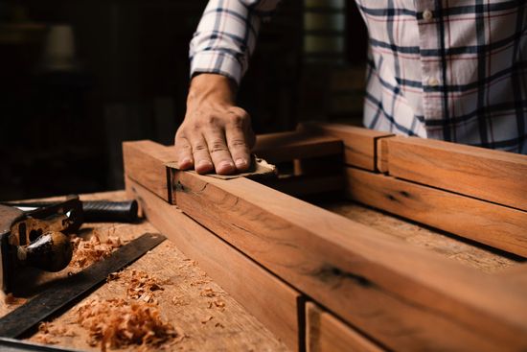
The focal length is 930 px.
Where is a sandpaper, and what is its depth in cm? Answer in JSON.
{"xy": [252, 173], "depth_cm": 113.2}
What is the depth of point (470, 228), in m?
1.149
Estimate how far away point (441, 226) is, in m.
1.191
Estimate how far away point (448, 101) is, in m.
1.317
